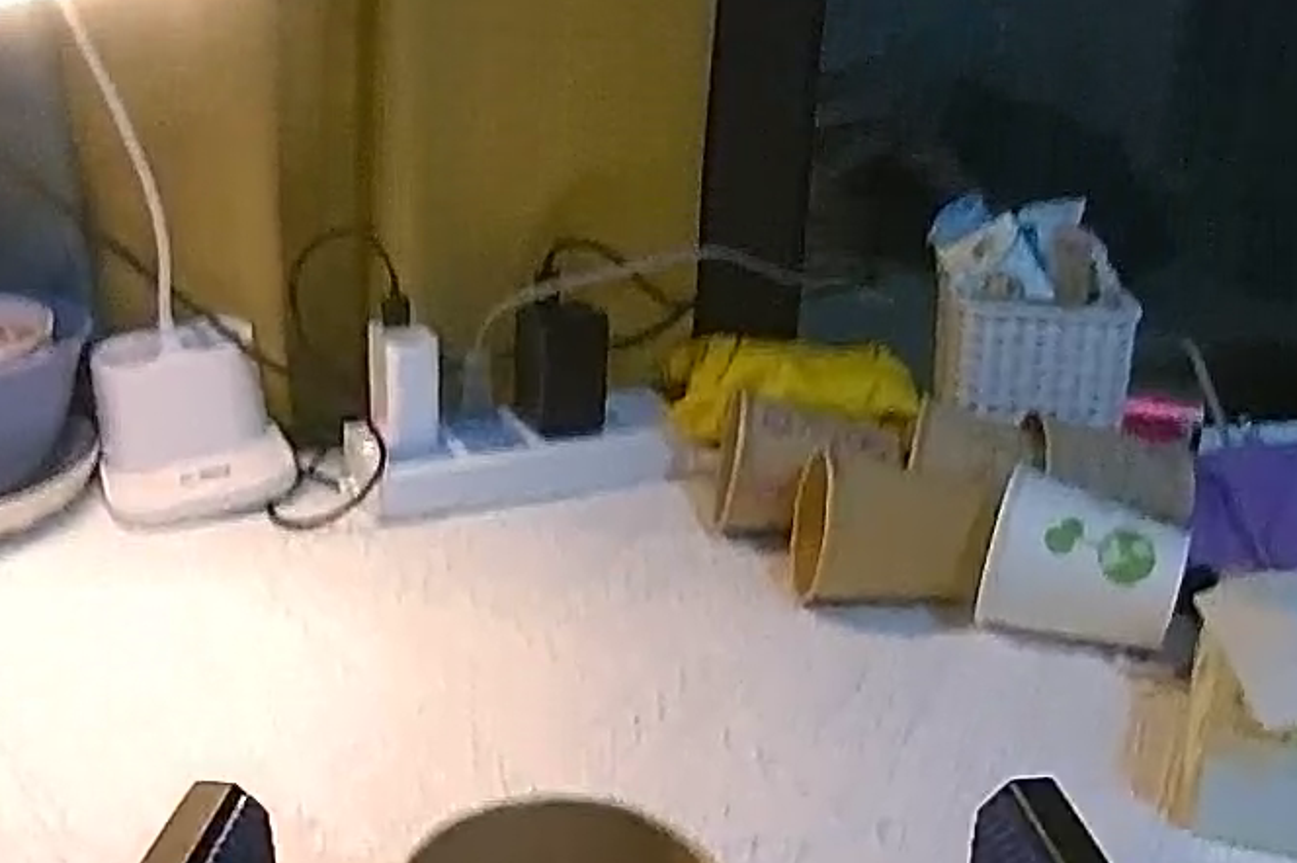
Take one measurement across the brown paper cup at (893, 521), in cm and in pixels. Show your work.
True size ~ 5.8 cm
Endpoints: (877, 602), (904, 470)
Apparent size = sqrt((904 - 877)**2 + (602 - 470)**2) = 135 px
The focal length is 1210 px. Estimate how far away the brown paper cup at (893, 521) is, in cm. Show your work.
Distance = focal length * true size / apparent size = 1210 * 5.8 / 135 = 52.0 cm
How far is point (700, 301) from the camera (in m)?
0.70
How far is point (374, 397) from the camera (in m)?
0.63
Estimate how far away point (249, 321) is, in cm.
62.9
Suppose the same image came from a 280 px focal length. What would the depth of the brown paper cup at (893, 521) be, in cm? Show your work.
Distance = focal length * true size / apparent size = 280 * 5.8 / 135 = 12.0 cm
